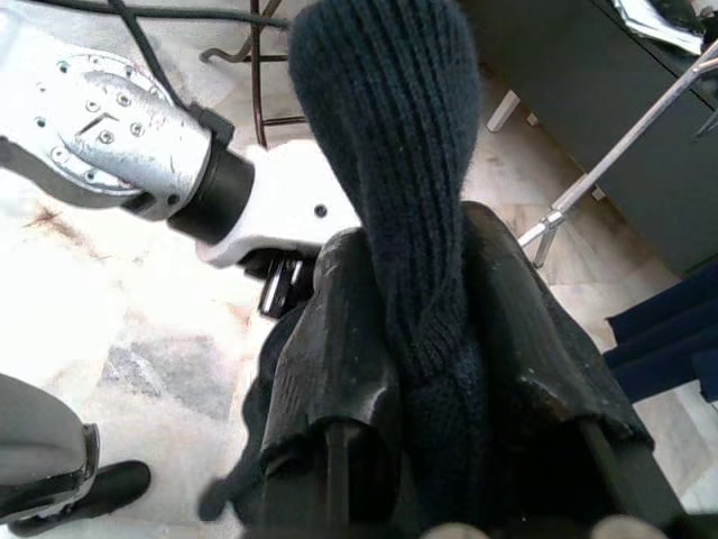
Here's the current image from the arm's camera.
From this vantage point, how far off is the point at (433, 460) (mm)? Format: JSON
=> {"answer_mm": 62}
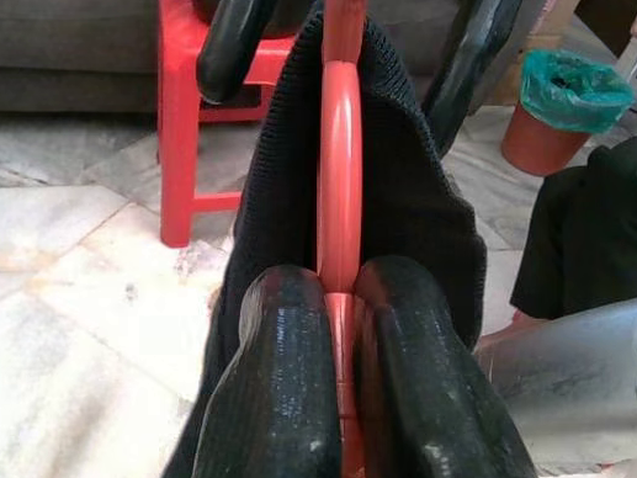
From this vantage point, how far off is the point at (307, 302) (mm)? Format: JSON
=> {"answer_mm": 78}
